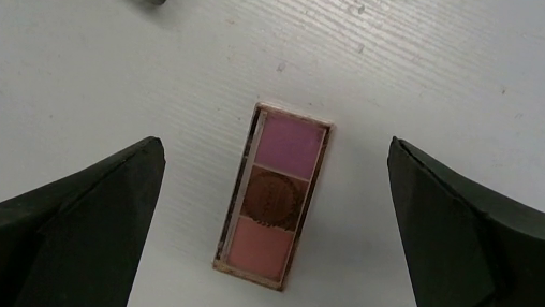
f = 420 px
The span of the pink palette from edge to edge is 0.045 metres.
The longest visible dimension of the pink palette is 0.106 metres.
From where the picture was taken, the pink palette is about 0.245 metres away.
